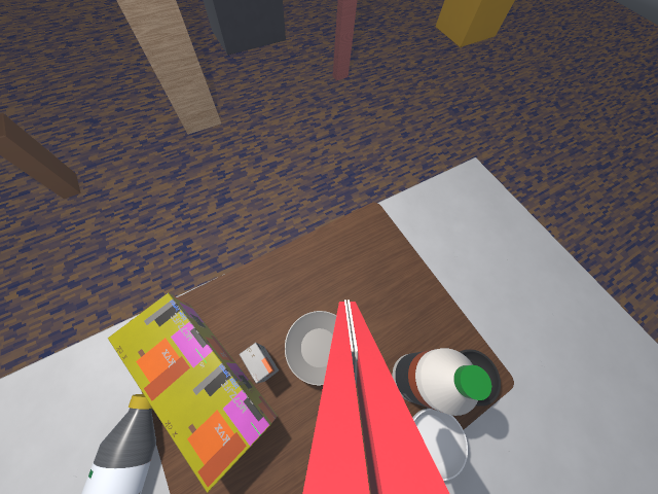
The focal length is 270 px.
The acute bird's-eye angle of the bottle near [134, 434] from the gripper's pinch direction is 84 degrees.
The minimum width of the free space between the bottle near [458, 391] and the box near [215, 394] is 6.9 inches.
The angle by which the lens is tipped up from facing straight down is 25 degrees.
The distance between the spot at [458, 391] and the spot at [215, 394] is 10.7 inches.
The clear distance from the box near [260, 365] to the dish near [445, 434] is 7.7 inches.
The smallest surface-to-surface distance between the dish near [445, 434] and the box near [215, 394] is 7.0 inches.
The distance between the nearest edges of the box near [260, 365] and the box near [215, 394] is 0.6 inches.
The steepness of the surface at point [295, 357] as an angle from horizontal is 50 degrees.
